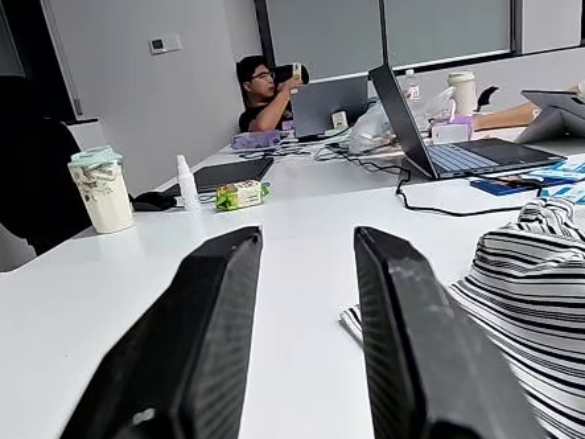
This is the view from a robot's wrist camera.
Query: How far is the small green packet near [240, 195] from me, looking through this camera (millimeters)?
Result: Approximately 760 millimeters.
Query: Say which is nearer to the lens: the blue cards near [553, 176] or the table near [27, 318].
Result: The table is nearer the lens.
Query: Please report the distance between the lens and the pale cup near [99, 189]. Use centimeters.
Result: Approximately 68.5 centimeters.
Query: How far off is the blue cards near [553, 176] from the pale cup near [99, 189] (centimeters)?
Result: About 76.6 centimeters.
